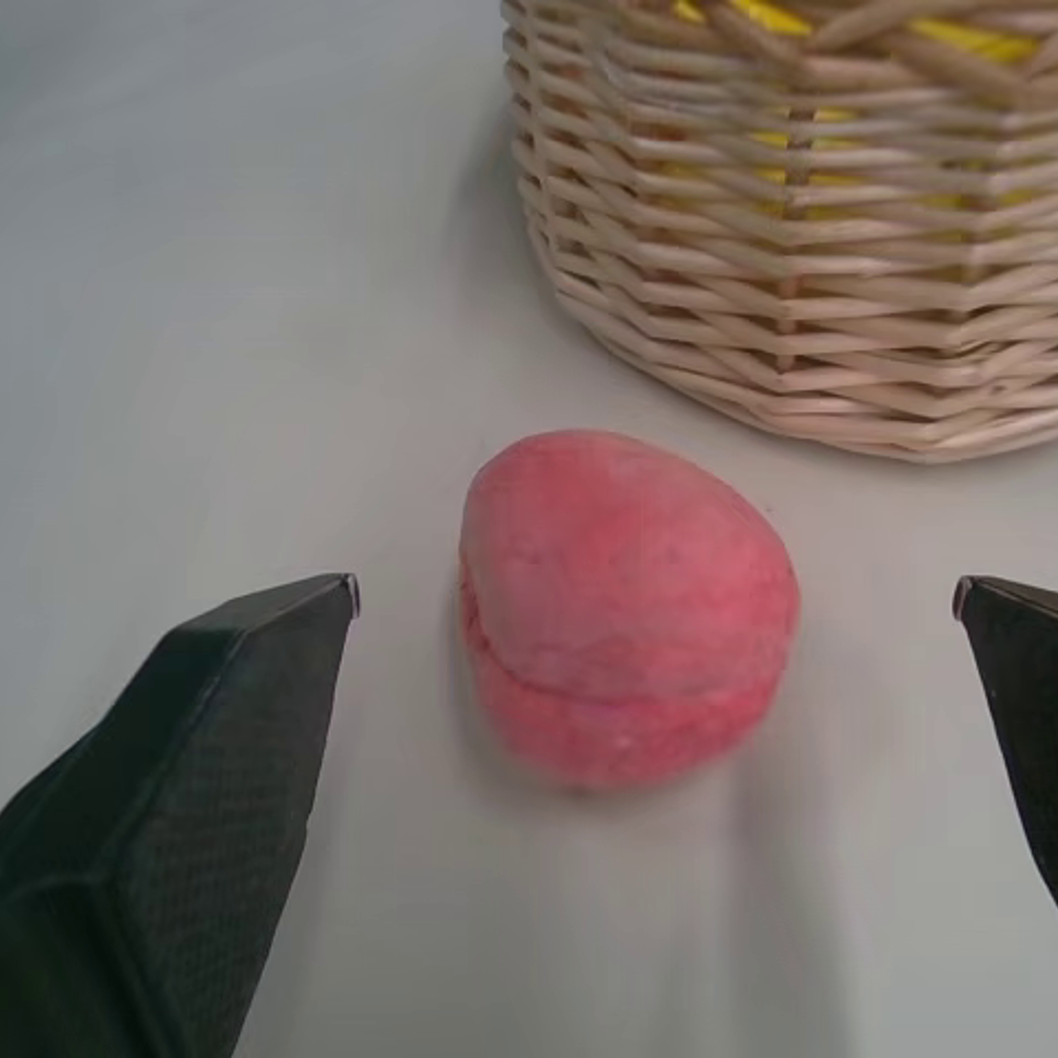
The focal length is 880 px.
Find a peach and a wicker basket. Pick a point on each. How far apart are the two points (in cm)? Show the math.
Peach: at (627, 607), depth ≈ 13.1 cm
Wicker basket: at (895, 219), depth ≈ 16.3 cm
Gap in the image plane ≈ 8.7 cm
Depth gap = 16.3 − 13.1 = 3.2 cm
Total distance = √(gap in the image plane² + depth gap²) = √(8.7² + 3.2²) = 9.3 cm
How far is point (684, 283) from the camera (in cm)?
20.0
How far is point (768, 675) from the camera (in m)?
0.144
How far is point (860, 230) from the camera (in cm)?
16.6
